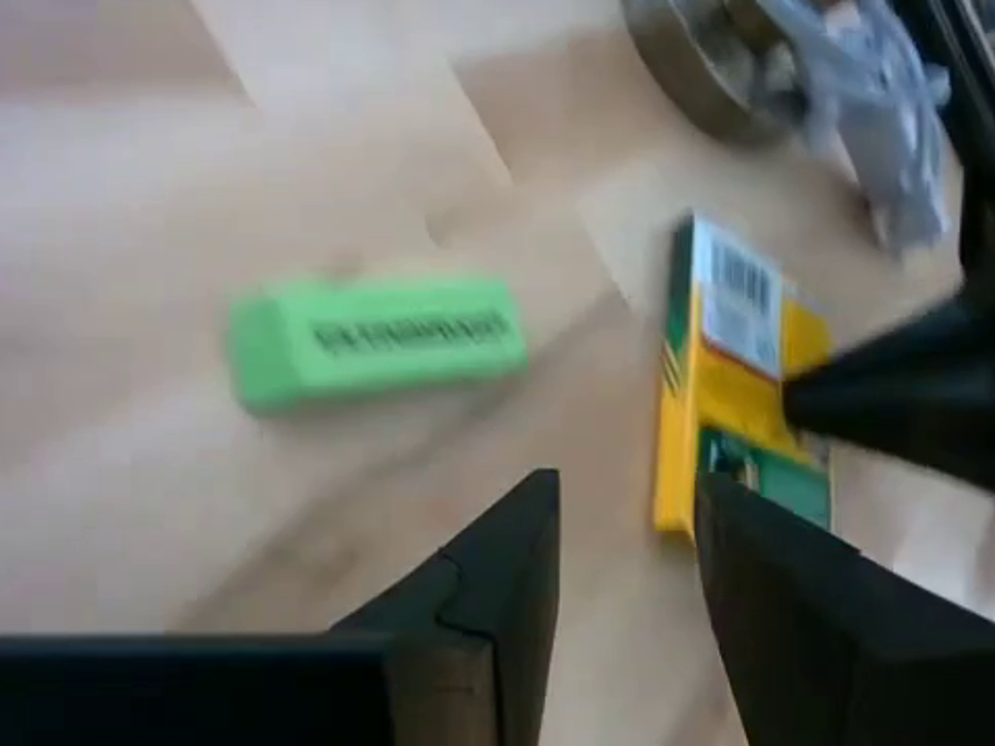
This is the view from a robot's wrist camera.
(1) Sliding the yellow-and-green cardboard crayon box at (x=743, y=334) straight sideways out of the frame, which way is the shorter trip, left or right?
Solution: right
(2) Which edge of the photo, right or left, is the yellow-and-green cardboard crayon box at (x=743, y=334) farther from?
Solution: left
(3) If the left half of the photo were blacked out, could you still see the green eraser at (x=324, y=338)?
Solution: no
